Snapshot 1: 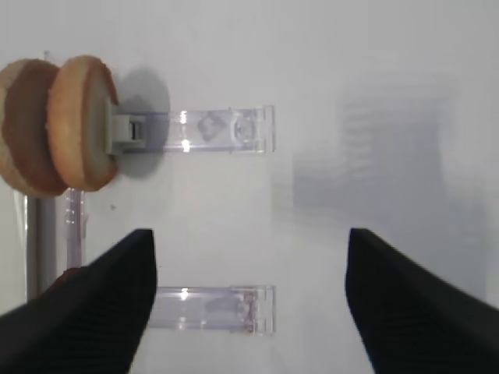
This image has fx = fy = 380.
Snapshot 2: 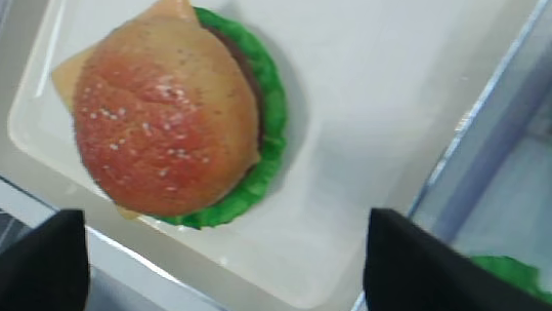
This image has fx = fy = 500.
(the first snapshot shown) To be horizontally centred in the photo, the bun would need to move right.
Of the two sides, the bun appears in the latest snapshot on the left.
